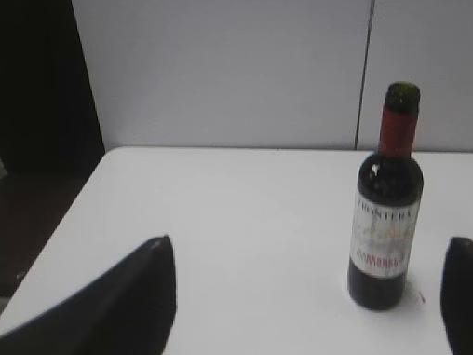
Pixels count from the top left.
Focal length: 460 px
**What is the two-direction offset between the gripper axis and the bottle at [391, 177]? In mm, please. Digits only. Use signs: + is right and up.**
78, -92

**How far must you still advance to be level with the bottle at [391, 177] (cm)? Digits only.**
27.1

